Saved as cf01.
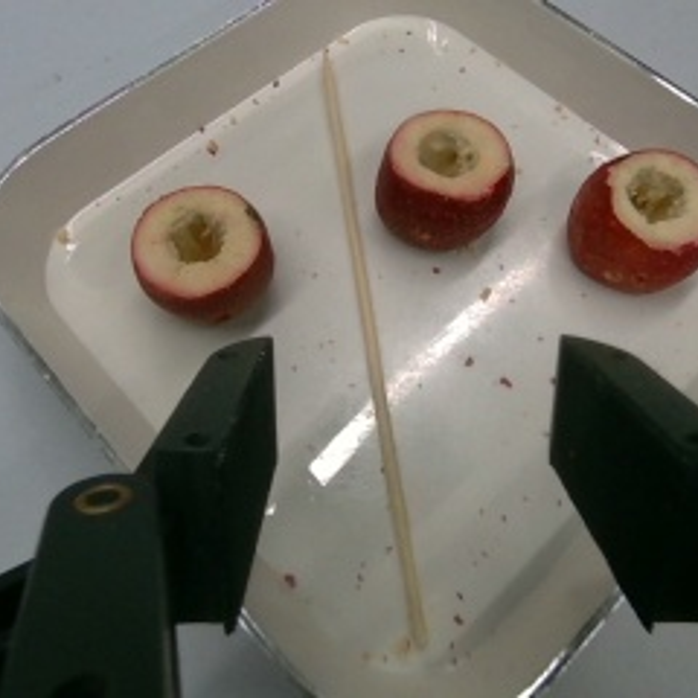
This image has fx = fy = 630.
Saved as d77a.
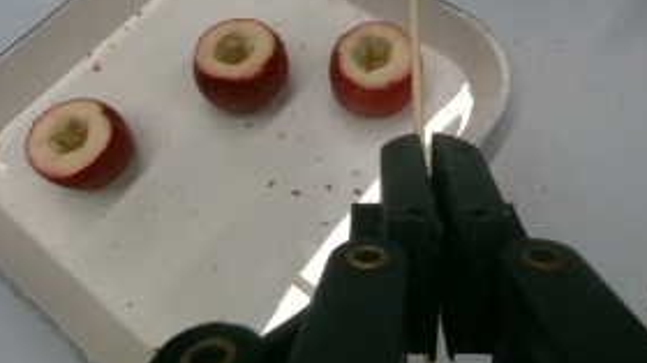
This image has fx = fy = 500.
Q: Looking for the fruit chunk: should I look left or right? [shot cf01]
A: Left.
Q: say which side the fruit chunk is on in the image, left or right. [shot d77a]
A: Left.
